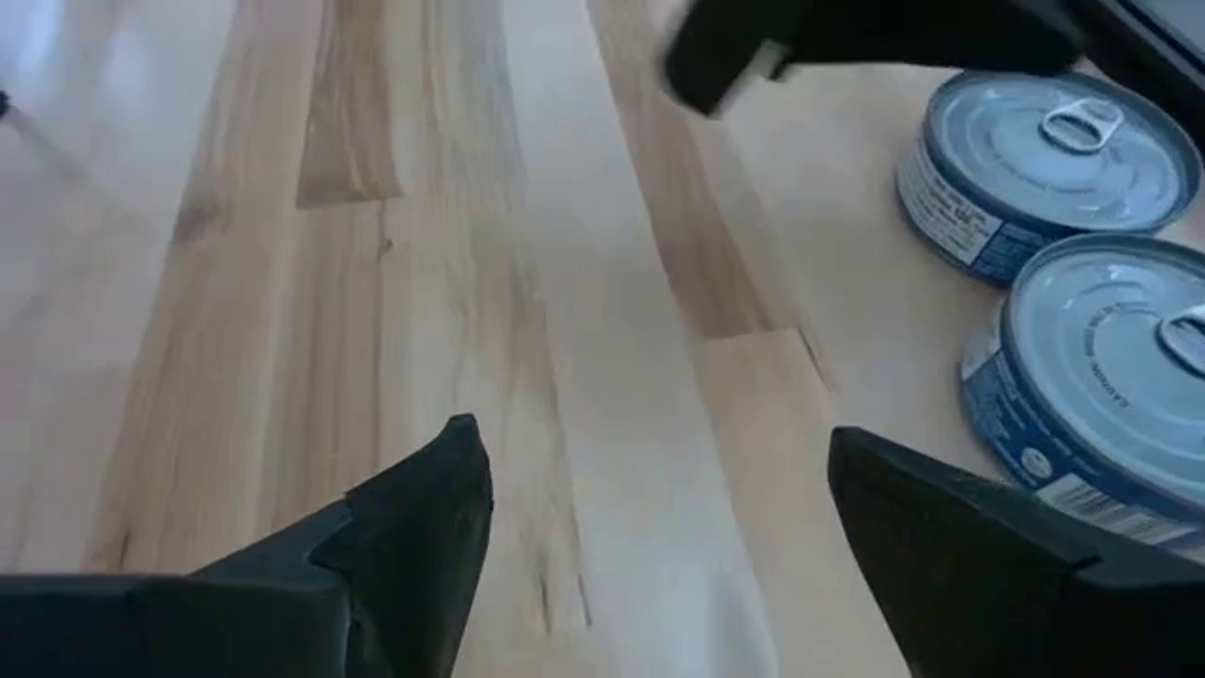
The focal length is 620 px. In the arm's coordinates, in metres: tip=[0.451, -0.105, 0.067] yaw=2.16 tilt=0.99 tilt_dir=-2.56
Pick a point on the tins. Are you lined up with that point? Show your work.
Tins: at (1045, 172)
Spot straight below the gripper: (648, 557)
Error right in the image ≈ 0.130 m
Error up in the image ≈ 0.112 m
Image right, in the arm's axes = (cos(yaw), sin(yaw)) = (cos(2.16), sin(2.16)) = (-0.556, 0.831)
Image up, in the arm's axes = (-sin(yaw), cos(yaw)) = (-0.831, -0.556)
Move = error right × image right + error up × image up = 0.130 × (-0.556, 0.831) + 0.112 × (-0.831, -0.556) = (-0.165, 0.046) m
Target = tip + move = (0.451, -0.105) + (-0.165, 0.046) = (0.286, -0.059) m
Distance to move = √((-0.165)² + 0.046²) = 0.171 m
Lined up (within 0.02 m)? 0.171 ≥ 0.02, so no
